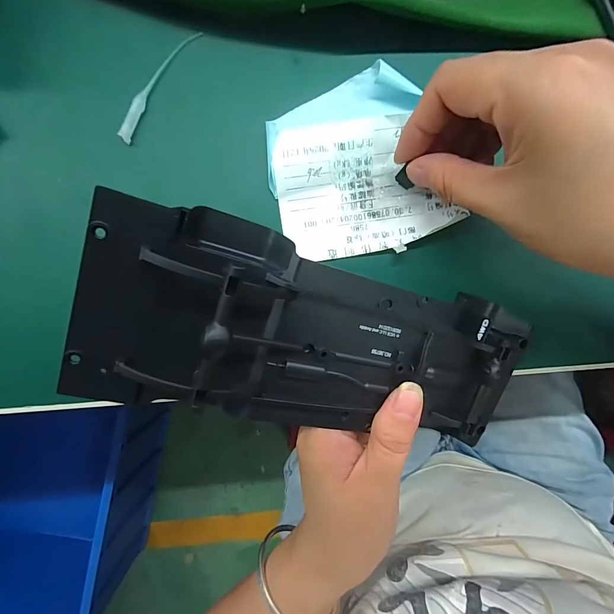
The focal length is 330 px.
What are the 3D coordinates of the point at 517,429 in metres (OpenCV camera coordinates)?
(0.203, 0.119, 0.320)

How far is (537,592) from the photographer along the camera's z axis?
0.178 metres

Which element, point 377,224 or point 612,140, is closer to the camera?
point 612,140

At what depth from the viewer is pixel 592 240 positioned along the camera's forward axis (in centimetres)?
10.9

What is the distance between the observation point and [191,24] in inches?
6.73

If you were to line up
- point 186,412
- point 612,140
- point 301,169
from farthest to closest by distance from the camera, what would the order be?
point 186,412 > point 301,169 > point 612,140

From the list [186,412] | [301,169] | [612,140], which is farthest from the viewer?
[186,412]

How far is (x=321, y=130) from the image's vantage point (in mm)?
167

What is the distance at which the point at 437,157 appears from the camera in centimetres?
14.4

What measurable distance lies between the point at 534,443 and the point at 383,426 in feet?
0.864

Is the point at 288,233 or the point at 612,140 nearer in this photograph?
the point at 612,140

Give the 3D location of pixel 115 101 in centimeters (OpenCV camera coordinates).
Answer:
(-10.3, -11.1, 17.8)

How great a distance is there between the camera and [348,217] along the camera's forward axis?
17.7cm

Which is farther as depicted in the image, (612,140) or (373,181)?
(373,181)

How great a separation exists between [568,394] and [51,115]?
17.38 inches

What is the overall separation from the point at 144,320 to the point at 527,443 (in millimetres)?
358

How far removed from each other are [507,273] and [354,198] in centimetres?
9.3

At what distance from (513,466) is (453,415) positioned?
22.4 cm

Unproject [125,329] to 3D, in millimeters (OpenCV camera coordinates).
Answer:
(-61, 7, 112)

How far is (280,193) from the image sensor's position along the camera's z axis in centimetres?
17.3

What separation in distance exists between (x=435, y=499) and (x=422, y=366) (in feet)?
0.641

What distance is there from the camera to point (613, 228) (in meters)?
0.104

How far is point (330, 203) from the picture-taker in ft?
0.580
